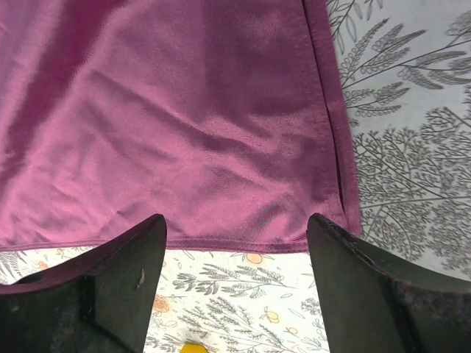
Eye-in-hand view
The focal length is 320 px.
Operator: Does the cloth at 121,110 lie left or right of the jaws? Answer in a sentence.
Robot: The cloth at 121,110 lies to the gripper's left.
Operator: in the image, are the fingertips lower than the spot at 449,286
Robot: No.
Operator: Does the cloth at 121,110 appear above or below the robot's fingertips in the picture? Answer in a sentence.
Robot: In the picture, the cloth at 121,110 is above the robot's fingertips.
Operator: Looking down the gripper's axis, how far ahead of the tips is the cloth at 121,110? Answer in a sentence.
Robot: The along-axis distance from the fingertips to the cloth at 121,110 works out to 2.9 in.
